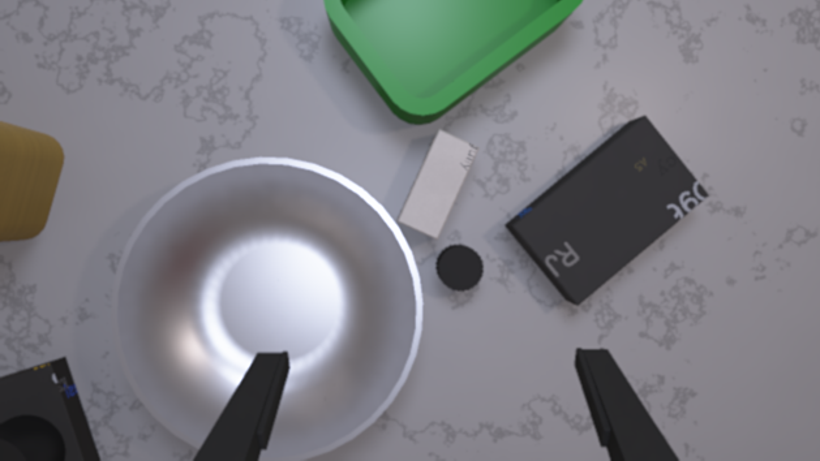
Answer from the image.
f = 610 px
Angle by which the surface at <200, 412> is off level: 52 deg
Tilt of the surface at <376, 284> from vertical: 54 deg
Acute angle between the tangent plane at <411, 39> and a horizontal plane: 0 deg
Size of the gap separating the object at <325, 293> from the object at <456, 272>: 1.8 cm
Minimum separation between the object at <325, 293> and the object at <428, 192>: 0.8 cm
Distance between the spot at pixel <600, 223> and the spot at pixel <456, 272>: 7.9 cm
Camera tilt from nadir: 3 deg
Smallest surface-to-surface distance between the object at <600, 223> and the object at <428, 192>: 3.2 cm
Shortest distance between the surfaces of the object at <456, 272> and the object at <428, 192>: 0.8 cm
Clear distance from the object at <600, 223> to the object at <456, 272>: 2.2 cm
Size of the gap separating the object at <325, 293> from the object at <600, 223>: 5.5 cm
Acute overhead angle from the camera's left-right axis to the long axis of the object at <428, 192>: 66 deg
